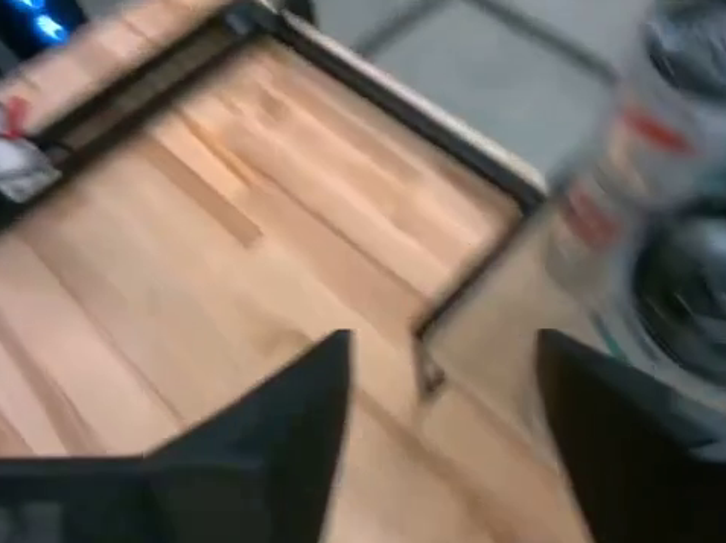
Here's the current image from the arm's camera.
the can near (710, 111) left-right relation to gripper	right
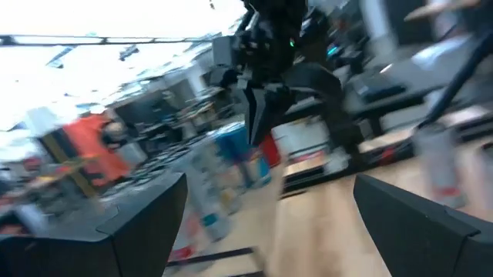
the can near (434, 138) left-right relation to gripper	right
